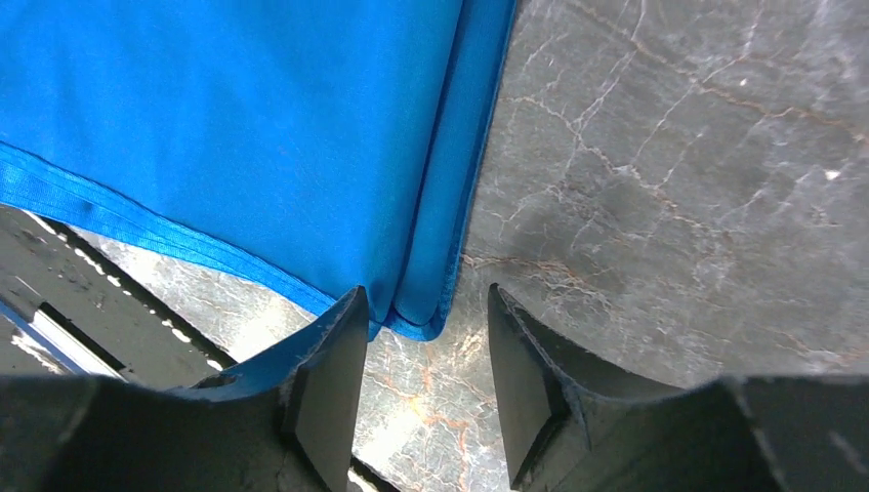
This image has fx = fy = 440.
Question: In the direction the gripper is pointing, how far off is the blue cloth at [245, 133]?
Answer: 2.3 in

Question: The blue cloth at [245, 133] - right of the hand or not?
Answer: No

